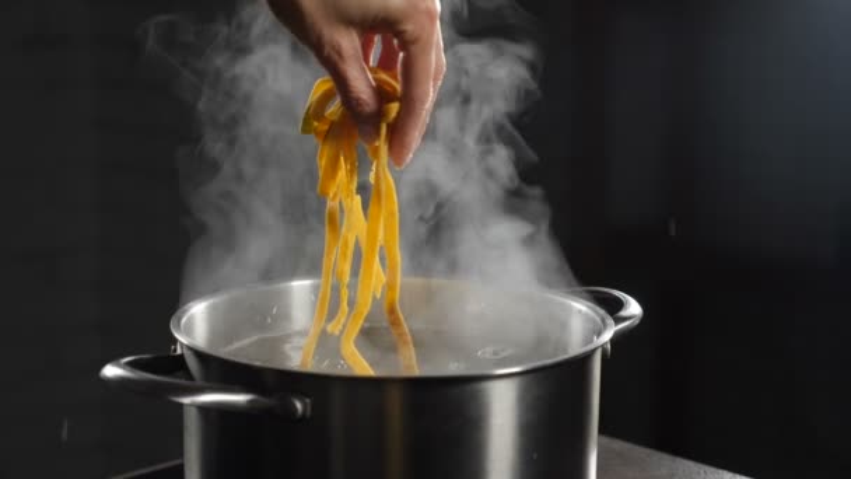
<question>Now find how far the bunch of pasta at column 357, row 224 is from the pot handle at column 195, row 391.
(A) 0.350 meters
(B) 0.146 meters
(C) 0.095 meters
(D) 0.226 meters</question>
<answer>(D) 0.226 meters</answer>
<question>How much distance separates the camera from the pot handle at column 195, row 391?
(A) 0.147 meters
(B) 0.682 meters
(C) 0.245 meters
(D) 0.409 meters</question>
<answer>(B) 0.682 meters</answer>
